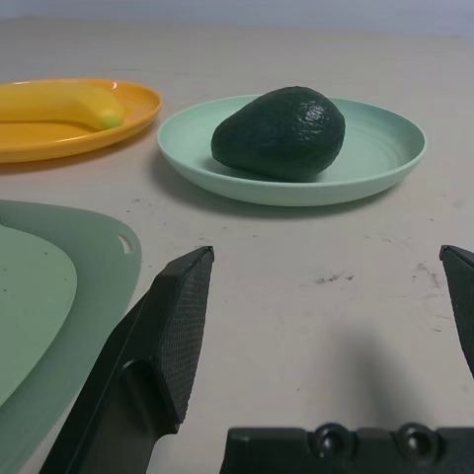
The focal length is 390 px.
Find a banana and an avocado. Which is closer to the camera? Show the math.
Banana: at (39, 101), depth ≈ 31.1 cm
Avocado: at (285, 135), depth ≈ 22.0 cm
Comparison: 22.0 < 31.1
Answer: avocado
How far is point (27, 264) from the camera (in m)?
0.168
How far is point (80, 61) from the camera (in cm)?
50.4
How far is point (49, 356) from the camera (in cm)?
13.3
